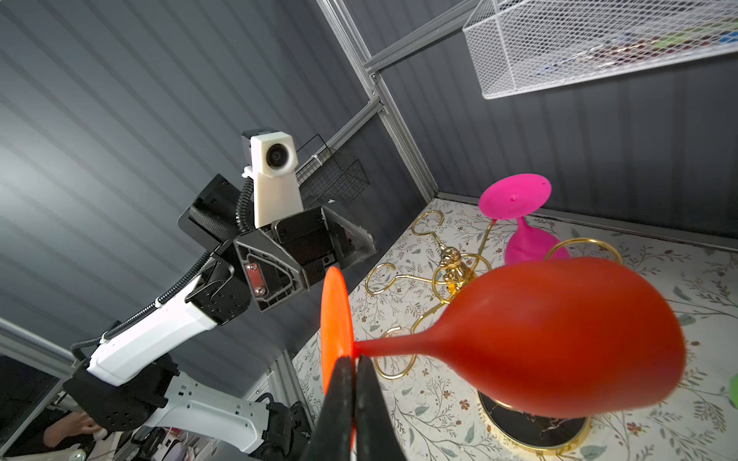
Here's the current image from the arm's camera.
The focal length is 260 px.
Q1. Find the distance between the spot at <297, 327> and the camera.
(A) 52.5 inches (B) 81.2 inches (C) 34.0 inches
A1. C

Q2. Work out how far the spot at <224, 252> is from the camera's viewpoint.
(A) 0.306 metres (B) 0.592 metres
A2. A

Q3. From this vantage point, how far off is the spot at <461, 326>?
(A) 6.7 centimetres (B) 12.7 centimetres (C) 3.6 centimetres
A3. B

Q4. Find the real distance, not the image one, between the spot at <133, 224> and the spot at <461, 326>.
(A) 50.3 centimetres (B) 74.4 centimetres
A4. B

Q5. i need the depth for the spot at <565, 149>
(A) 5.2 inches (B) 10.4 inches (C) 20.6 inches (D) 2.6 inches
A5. C

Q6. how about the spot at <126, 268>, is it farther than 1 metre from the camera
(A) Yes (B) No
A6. B

